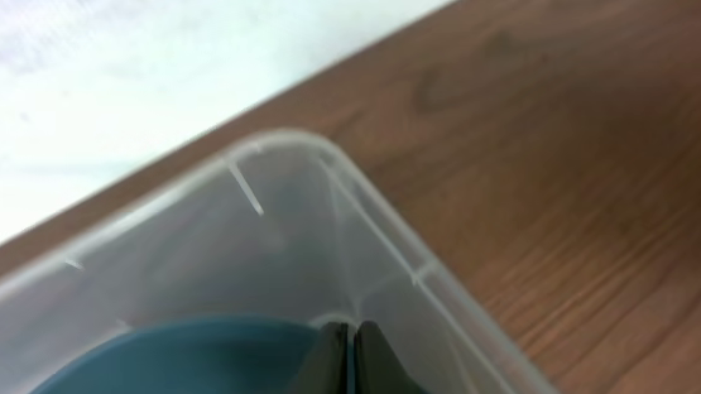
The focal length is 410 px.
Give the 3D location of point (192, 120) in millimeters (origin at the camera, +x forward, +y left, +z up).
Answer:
(331, 129, 62)

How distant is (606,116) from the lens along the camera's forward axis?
293 mm

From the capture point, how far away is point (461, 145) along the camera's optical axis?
0.297m

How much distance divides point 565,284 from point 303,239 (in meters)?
0.156

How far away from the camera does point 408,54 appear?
362 mm

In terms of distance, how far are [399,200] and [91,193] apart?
24.7 cm

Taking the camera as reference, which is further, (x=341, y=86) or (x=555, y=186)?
(x=341, y=86)

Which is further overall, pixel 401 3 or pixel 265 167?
pixel 401 3

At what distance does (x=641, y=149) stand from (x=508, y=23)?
163mm

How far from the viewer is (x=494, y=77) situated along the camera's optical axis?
331mm

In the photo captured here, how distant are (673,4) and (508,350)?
0.338m

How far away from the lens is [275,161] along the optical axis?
0.455ft

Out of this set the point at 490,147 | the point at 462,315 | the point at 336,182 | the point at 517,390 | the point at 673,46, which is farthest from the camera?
the point at 673,46

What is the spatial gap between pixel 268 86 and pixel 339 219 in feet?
0.773

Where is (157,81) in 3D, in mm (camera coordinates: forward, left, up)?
(293, 140, 84)

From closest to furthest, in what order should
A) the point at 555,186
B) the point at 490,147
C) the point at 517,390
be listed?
the point at 517,390, the point at 555,186, the point at 490,147

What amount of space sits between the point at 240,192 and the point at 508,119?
23.0 cm

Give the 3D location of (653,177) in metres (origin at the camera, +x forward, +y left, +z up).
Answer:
(0.261, -0.191, 0.012)

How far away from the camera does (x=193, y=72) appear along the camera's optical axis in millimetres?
304

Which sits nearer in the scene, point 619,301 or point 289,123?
point 619,301

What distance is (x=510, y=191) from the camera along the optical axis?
0.886ft

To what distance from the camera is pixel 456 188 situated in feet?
0.908

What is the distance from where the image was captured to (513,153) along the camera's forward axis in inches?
11.29
